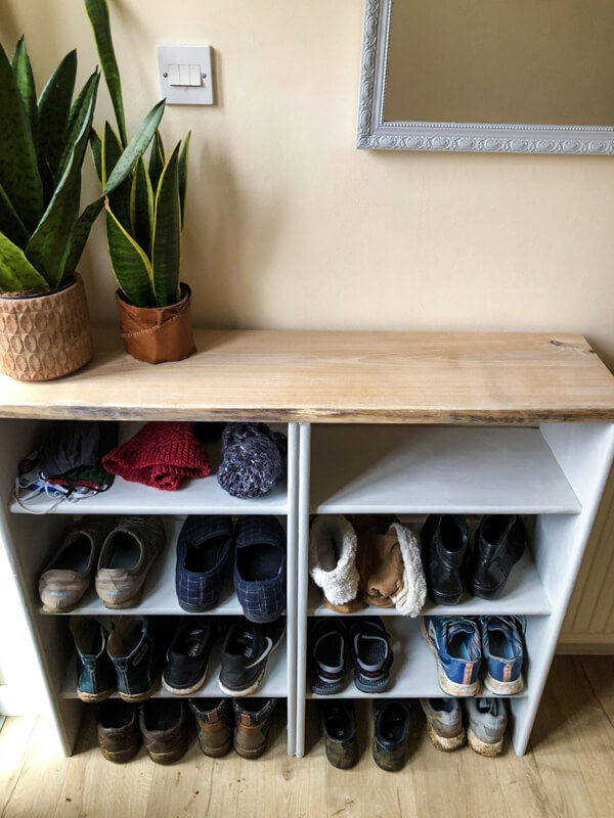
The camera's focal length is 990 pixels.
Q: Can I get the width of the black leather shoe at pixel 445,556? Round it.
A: 9 cm
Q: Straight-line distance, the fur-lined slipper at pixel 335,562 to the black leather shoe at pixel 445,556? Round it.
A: 21 cm
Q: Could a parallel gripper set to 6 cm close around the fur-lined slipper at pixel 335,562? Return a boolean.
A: false
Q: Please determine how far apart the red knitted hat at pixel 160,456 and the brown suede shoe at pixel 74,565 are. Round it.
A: 34 cm
